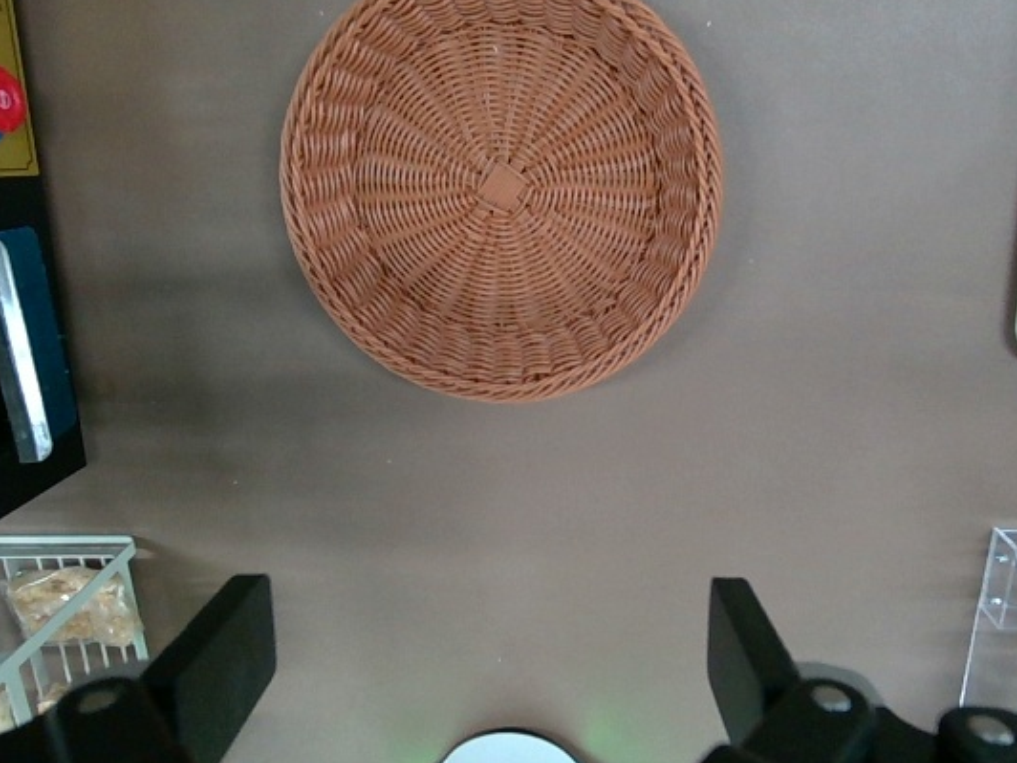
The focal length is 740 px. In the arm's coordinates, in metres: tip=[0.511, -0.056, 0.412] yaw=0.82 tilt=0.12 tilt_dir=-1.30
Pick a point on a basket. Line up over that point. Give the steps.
Basket: at (501, 163)
Where the gripper would land: (566, 277)
Error right in the picture: about -0.045 m
Error up in the picture: about 0.082 m
Picture right, in the arm's axes = (cos(yaw), sin(yaw)) = (cos(0.82), sin(0.82)) = (0.682, 0.731)
Picture up, in the arm's axes = (-sin(yaw), cos(yaw)) = (-0.731, 0.682)
Move = error right * picture right + error up * picture up = -0.045 * (0.682, 0.731) + 0.082 * (-0.731, 0.682) = (-0.091, 0.023) m
Goal = tip + move = (0.511, -0.056) + (-0.091, 0.023) = (0.420, -0.033) m
Distance to move = sqrt((-0.091)^2 + 0.023^2) = 0.094 m
Already lined up (within 0.02 m)? 0.094 >= 0.02, so no
